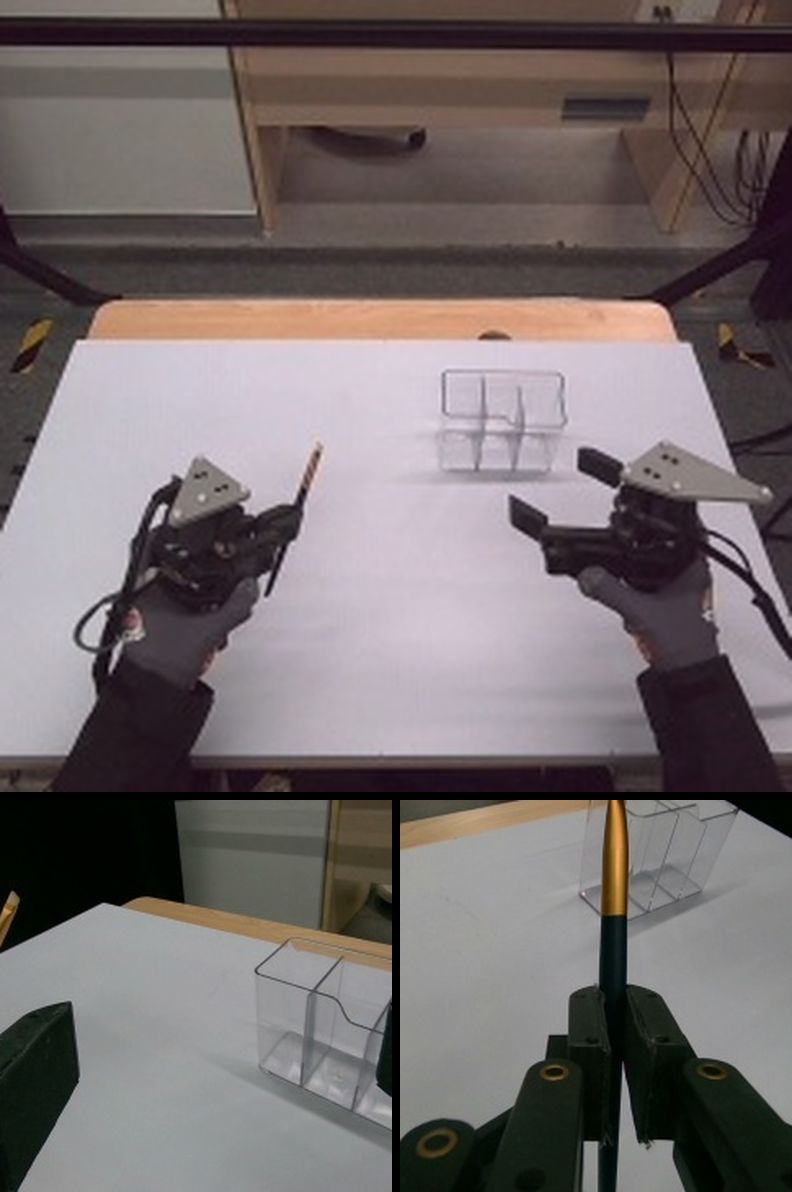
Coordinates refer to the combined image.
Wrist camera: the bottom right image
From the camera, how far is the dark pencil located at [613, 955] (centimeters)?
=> 9
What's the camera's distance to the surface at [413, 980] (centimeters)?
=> 26
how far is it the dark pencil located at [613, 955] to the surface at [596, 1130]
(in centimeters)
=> 4
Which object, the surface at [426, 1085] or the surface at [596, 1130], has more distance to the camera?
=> surface at [426, 1085]
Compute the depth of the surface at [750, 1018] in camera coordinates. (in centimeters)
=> 28
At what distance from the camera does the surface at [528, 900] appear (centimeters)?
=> 33
